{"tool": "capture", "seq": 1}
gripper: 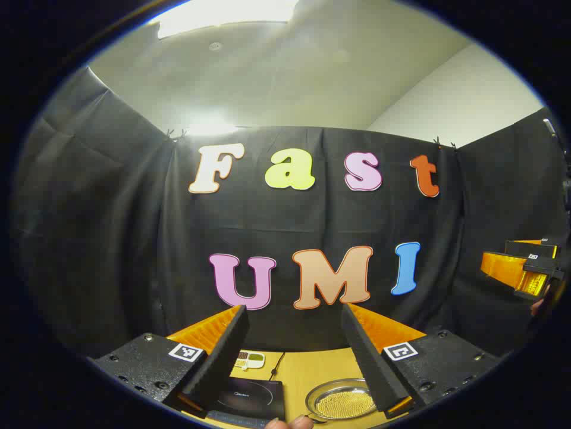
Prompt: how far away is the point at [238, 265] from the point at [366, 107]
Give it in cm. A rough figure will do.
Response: 224 cm

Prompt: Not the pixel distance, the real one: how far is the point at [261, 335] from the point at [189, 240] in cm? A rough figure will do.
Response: 60 cm

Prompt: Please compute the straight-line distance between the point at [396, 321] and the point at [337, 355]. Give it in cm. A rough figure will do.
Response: 34 cm

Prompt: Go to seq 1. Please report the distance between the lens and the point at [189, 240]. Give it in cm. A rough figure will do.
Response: 80 cm

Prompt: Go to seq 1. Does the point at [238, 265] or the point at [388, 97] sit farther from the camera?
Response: the point at [388, 97]

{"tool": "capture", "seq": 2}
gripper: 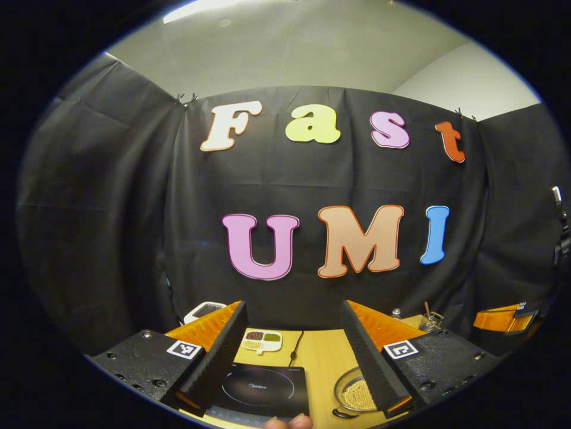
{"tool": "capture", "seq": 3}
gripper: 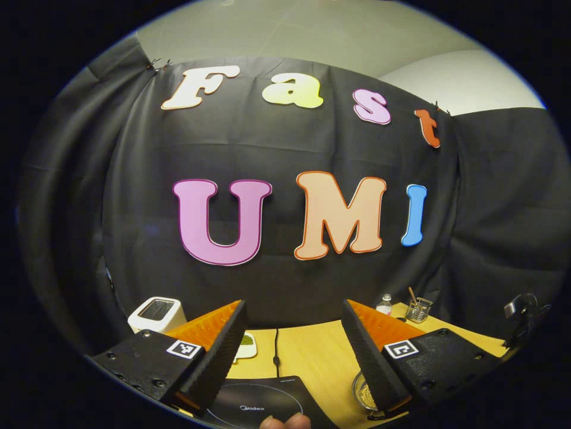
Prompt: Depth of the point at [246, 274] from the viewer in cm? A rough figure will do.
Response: 55 cm

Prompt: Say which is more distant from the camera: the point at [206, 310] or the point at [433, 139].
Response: the point at [433, 139]

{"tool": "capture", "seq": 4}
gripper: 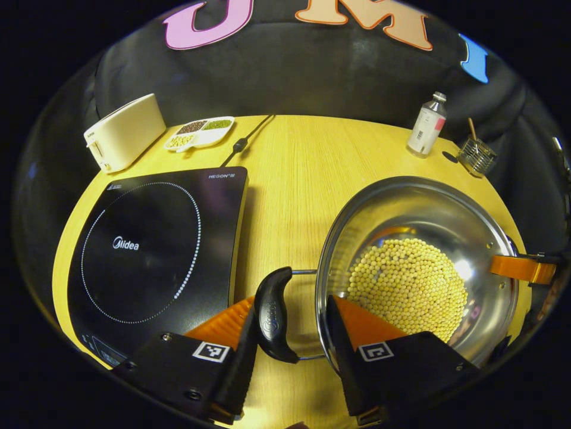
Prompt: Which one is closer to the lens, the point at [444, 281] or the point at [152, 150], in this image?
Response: the point at [444, 281]

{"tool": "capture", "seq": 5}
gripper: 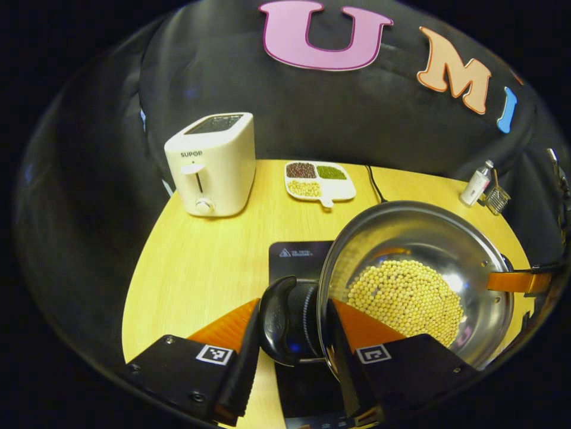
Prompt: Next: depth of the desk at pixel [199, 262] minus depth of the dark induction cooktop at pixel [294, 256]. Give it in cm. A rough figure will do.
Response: 4 cm

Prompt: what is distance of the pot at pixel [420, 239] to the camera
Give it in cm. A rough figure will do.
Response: 19 cm

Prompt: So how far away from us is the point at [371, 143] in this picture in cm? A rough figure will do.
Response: 46 cm

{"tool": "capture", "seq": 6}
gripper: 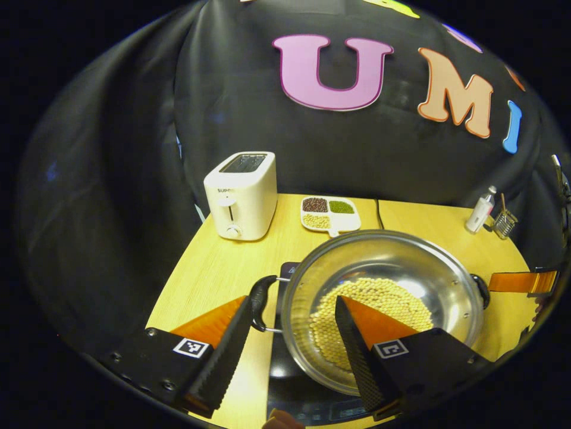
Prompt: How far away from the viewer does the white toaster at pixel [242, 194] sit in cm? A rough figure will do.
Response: 35 cm

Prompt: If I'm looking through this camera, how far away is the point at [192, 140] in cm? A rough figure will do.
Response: 52 cm

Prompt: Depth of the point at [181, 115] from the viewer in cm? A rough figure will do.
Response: 45 cm

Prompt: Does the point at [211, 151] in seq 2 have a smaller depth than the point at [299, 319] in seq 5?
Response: no

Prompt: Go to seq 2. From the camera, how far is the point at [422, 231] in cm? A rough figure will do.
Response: 62 cm

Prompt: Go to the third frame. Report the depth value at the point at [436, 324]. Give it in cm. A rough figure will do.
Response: 43 cm

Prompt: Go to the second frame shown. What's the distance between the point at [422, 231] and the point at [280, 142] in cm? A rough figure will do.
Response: 70 cm

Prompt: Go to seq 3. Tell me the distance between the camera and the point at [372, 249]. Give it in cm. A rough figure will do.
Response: 61 cm

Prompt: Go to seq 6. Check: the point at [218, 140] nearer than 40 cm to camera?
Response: no

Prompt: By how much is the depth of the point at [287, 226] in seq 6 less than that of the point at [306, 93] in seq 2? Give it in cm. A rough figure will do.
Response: 25 cm

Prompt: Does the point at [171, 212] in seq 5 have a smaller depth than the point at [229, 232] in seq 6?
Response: yes

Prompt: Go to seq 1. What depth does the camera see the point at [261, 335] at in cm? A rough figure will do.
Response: 70 cm

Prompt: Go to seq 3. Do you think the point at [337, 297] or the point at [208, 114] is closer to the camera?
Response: the point at [208, 114]

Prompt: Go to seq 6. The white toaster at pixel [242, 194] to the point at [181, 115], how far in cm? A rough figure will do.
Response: 40 cm

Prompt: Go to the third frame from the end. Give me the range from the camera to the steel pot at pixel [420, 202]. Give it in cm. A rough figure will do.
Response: 17 cm

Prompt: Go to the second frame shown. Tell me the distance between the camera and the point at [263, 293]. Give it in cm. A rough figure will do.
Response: 70 cm

